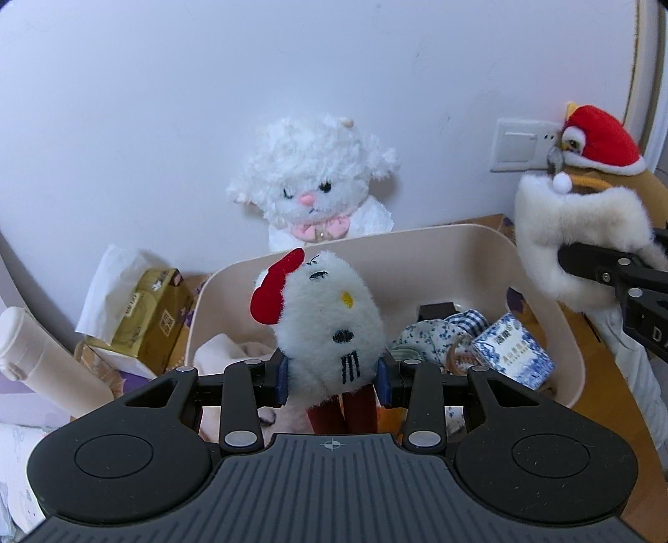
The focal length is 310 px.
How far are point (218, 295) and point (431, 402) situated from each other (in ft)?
0.885

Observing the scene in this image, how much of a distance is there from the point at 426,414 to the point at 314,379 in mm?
56

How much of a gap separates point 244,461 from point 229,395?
0.094 ft

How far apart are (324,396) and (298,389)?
0.011 m

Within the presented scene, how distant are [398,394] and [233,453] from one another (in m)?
0.060

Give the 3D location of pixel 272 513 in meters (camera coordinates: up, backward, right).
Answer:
(-0.039, -0.041, -0.010)

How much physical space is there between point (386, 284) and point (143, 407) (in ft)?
0.986

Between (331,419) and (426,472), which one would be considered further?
(331,419)

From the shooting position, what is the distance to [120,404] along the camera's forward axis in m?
0.065

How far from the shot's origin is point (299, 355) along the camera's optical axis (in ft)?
0.387

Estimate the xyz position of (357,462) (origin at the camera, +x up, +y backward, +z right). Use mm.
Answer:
(-37, -55, 5)

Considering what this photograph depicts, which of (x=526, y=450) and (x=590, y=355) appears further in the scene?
(x=590, y=355)

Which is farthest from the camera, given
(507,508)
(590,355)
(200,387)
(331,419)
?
(590,355)

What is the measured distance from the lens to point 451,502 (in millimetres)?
42

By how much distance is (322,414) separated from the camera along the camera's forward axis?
131 millimetres

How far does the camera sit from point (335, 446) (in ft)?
0.198

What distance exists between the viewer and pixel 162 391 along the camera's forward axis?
8.2 centimetres

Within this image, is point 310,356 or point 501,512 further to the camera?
point 310,356

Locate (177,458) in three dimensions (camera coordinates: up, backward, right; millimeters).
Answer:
(-37, -51, -32)

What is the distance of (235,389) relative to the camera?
84 mm

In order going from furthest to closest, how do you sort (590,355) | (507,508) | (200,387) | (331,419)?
(590,355), (331,419), (200,387), (507,508)

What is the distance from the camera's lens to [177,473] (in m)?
0.046

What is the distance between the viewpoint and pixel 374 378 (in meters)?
0.121
